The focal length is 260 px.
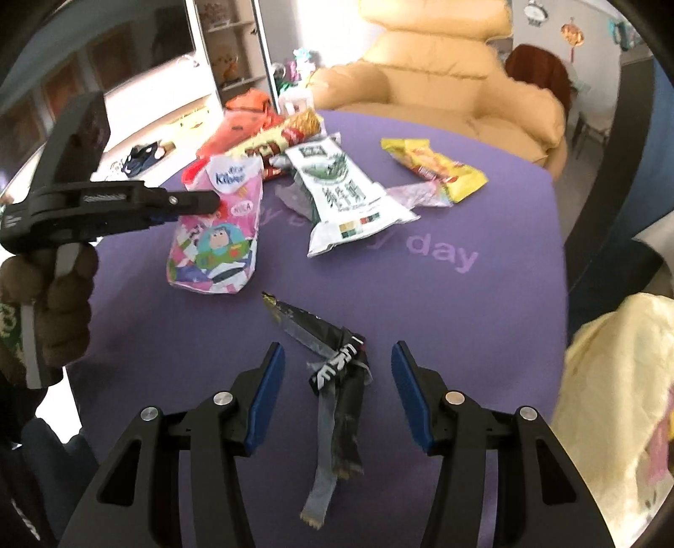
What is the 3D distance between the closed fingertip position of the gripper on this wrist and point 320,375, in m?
0.017

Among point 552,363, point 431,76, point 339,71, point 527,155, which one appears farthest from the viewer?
point 431,76

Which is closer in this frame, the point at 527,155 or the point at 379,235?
the point at 379,235

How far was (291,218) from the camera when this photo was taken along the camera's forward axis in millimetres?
238

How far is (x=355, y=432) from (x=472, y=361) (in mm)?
86

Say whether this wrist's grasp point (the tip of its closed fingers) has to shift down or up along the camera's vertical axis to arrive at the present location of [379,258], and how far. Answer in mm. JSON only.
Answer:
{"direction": "up", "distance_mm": 56}

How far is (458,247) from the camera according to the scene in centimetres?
20.2

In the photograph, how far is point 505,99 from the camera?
0.460 meters

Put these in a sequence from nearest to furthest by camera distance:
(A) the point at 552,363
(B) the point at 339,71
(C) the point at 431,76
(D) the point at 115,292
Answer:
(A) the point at 552,363, (D) the point at 115,292, (B) the point at 339,71, (C) the point at 431,76

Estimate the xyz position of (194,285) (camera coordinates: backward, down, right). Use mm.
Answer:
(-158, 1, -97)

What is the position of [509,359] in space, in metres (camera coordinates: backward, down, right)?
(-0.140, 0.050, 0.113)

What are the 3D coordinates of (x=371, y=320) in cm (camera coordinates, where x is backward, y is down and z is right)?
(-16.9, 2.4, 2.2)

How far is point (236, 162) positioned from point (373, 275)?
142 millimetres

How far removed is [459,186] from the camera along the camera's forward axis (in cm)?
23.6

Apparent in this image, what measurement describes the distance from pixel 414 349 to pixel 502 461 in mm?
98

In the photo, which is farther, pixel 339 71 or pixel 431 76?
pixel 431 76

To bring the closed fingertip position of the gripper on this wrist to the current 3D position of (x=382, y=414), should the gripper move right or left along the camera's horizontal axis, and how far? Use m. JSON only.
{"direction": "right", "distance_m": 0.024}

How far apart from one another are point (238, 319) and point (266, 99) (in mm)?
301

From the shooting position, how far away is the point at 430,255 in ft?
0.652

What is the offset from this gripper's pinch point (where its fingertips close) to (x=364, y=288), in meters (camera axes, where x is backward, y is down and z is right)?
(-0.055, -0.033, 0.018)

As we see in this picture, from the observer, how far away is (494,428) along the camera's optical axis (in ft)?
0.205

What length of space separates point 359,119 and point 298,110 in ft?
0.390

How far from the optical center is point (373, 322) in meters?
0.168

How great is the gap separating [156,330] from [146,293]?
0.052 meters

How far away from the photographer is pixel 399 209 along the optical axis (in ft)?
0.617

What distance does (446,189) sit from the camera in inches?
9.39

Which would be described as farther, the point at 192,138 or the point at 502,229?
the point at 192,138
